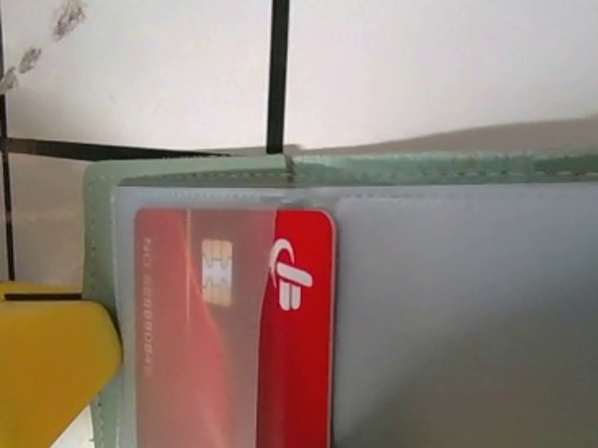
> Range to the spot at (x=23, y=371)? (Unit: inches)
4.6 inches
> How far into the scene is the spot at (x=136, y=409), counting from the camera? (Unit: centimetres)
13.1 centimetres
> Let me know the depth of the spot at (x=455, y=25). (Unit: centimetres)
8.9 centimetres
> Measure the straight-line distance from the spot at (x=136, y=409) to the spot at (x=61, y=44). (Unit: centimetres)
8.5 centimetres
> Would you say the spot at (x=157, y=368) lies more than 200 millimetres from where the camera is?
no
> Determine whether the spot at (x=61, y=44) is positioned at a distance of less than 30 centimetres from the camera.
yes
